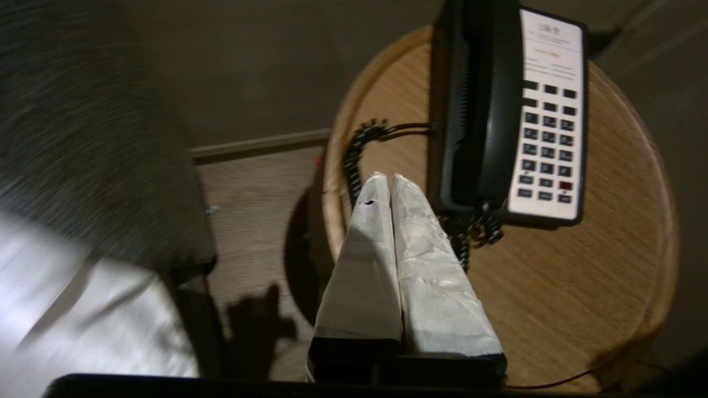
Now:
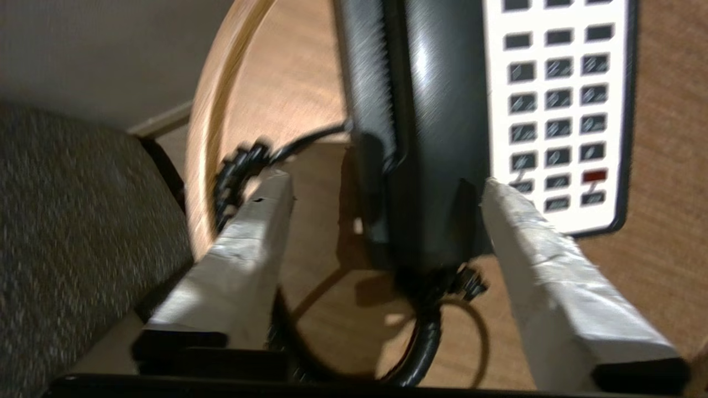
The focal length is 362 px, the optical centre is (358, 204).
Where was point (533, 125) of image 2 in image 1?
[535, 146]
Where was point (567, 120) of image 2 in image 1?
[552, 149]
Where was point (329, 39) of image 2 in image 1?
[426, 85]
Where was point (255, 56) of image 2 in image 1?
[385, 82]
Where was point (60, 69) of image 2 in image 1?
[202, 82]
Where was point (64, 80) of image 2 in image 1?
[197, 91]
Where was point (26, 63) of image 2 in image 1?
[190, 71]
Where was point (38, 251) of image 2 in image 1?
[161, 183]
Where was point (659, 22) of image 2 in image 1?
[600, 133]
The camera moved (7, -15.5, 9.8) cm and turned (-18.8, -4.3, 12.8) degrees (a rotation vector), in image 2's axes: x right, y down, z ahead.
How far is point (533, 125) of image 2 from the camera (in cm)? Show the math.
In image 1: (535, 146)
Lens distortion: small
Without the rotation = (535, 146) rotated by (18.8, 4.3, -12.8) degrees = (563, -44)
Shift in y = -44 − 125 = -169 px
Pixels from centre = -44 − 204 = -248 px
Depth = (focal length × move down − pixels from centre × move ahead) ÷ shift = (362 × (-15.5) − (-248) × 9.8) ÷ (-169) = (-5611 − (-2430.4)) ÷ (-169) = -3180.6 ÷ (-169) = 18.8 cm
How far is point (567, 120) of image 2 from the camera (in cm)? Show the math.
In image 1: (552, 149)
Lens distortion: small
Without the rotation = (552, 149) rotated by (18.8, 4.3, -12.8) degrees = (584, -45)
Shift in y = -45 − 120 = -165 px
Pixels from centre = -45 − 204 = -249 px
Depth = (focal length × move down − pixels from centre × move ahead) ÷ shift = (362 × (-15.5) − (-249) × 9.8) ÷ (-165) = (-5611 − (-2440.2)) ÷ (-165) = -3170.8 ÷ (-165) = 19.2 cm
